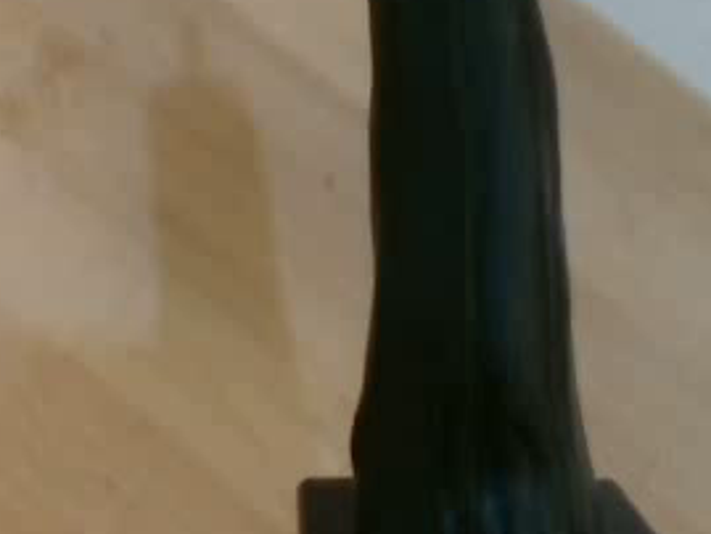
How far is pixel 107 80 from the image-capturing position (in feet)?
0.970

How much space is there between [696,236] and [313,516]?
0.165 metres

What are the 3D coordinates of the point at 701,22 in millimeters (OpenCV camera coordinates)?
(69, -49, 335)

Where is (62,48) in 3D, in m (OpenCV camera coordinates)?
(-0.055, -0.041, 0.296)

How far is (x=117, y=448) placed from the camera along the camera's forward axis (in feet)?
0.920

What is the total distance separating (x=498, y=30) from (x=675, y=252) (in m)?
0.147

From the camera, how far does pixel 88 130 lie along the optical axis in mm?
293

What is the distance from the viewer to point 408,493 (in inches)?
6.13

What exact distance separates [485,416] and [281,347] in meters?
0.136

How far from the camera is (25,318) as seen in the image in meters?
0.283

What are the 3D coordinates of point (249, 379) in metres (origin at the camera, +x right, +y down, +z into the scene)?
(-0.019, 0.020, 0.288)

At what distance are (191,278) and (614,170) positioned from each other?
3.33 inches

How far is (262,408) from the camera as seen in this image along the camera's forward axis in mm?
287

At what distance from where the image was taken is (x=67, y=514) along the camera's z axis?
276 millimetres

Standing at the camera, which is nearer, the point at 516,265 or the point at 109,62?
the point at 516,265

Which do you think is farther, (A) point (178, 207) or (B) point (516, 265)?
(A) point (178, 207)

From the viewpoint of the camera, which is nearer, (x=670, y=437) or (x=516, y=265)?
(x=516, y=265)

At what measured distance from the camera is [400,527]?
155 mm

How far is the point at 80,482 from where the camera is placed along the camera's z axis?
0.278 m
